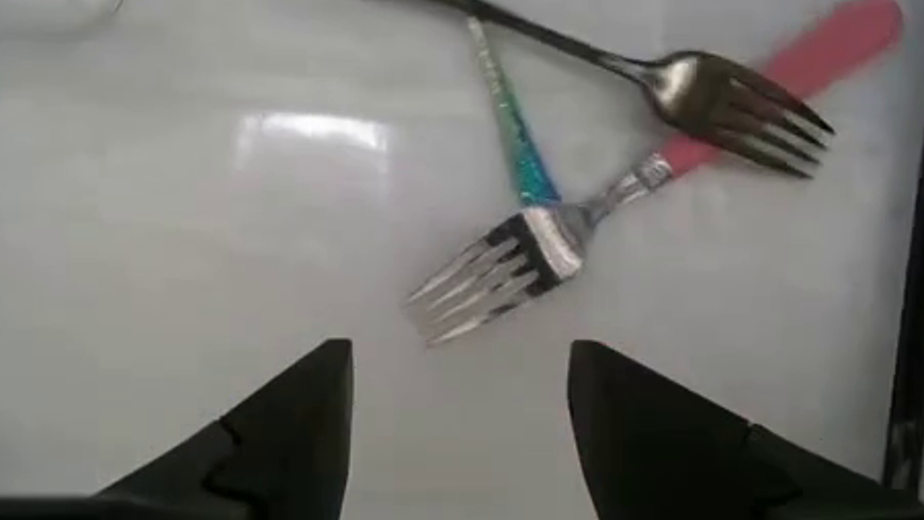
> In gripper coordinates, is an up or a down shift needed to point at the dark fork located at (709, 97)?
up
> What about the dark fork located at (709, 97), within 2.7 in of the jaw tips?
no
